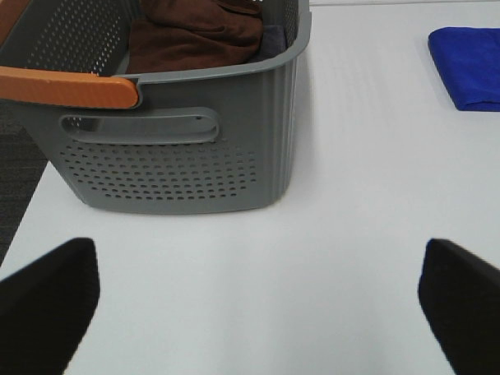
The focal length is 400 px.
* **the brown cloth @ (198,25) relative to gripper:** Left: 0.073 metres, up: 0.048 metres, forward: 0.436 metres
